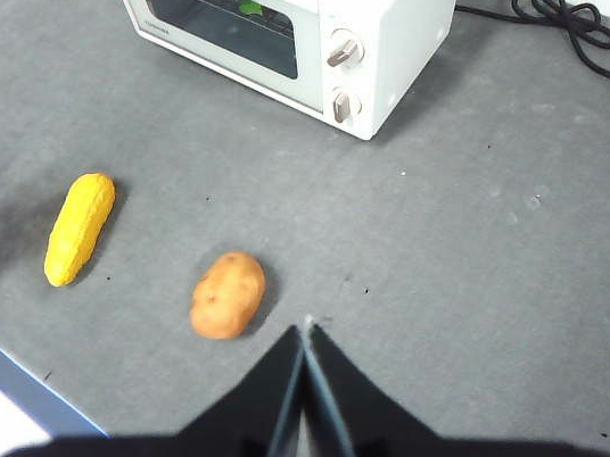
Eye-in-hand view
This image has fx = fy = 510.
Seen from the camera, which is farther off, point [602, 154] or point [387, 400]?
point [602, 154]
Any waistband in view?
no
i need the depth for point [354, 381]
3.8 inches
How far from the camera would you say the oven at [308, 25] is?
19.7 inches
